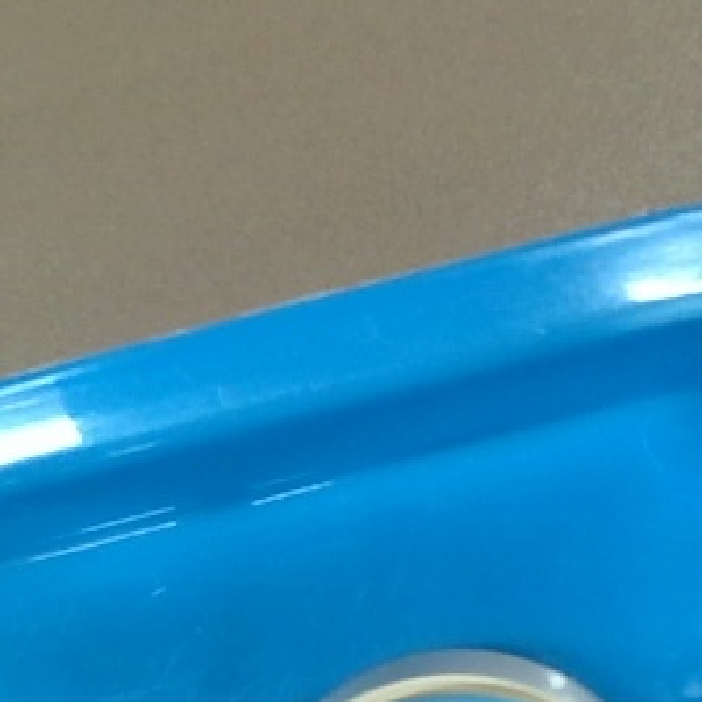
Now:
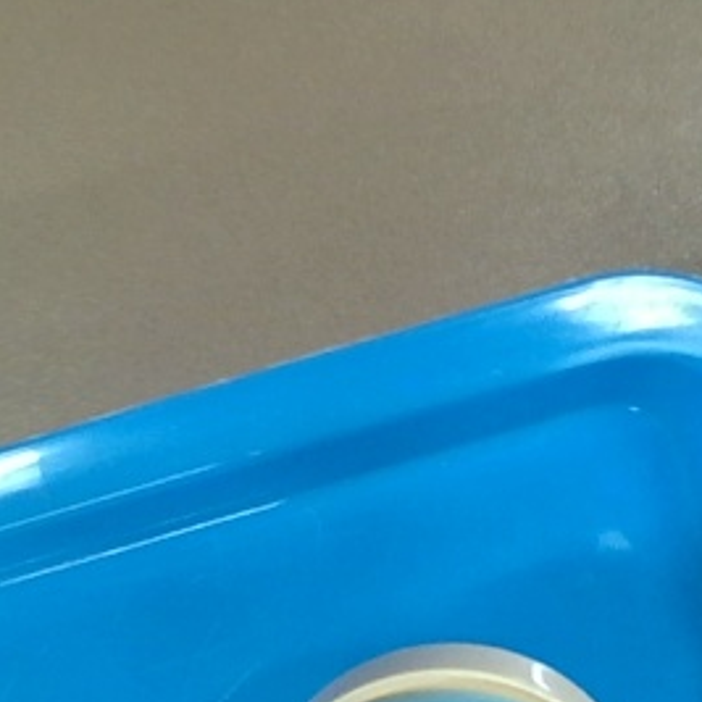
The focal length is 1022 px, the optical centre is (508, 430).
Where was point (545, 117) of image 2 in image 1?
[618, 36]
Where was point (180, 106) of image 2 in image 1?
[178, 17]
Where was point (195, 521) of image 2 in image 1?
[171, 519]
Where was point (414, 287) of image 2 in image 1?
[449, 241]
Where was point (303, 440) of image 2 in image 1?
[290, 411]
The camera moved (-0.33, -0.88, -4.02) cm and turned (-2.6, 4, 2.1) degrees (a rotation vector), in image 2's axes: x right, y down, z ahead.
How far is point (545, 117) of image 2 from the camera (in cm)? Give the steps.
Match in image 1: (618, 36)
Lens distortion: small
Corrected for the turn = (618, 36) rotated by (2.6, -4, -2.1) degrees = (532, -19)
Shift in y = -19 − 117 = -136 px
Pixels from centre = -19 − 430 = -449 px
Depth = (focal length × move down − pixels from centre × move ahead) ÷ shift = (1022 × (-0.88) − (-449) × (-4.02)) ÷ (-136) = (-899.36 − 1804.98) ÷ (-136) = -2704.34 ÷ (-136) = 19.9 cm
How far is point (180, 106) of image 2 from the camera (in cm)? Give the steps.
Match in image 1: (178, 17)
Lens distortion: small
Corrected for the turn = (178, 17) rotated by (2.6, -4, -2.1) degrees = (73, -35)
Shift in y = -35 − 106 = -141 px
Pixels from centre = -35 − 430 = -465 px
Depth = (focal length × move down − pixels from centre × move ahead) ÷ shift = (1022 × (-0.88) − (-465) × (-4.02)) ÷ (-141) = (-899.36 − 1869.3) ÷ (-141) = -2768.66 ÷ (-141) = 19.6 cm
